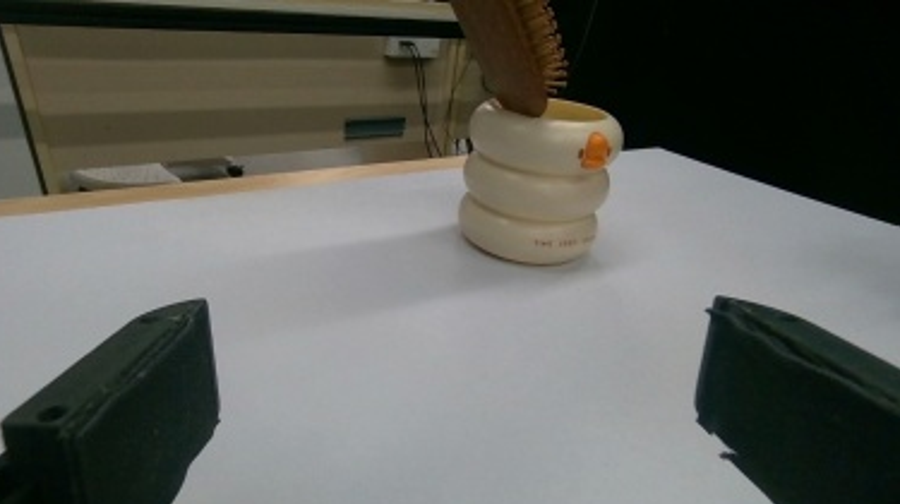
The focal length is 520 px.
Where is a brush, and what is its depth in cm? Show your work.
Position in the image: (512, 49)
Edge pixels: (481, 64), (558, 32)
Apparent size = √((558 - 481)² + (64 - 32)²) = 83 px
True size ≈ 4.8 cm
Depth = focal length · true size / apparent size = 520 · 4.8 / 83 = 30.1 cm
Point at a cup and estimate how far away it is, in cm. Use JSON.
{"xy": [538, 181], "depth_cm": 33.6}
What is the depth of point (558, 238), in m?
0.354
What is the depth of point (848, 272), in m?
0.403
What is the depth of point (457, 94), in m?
1.701
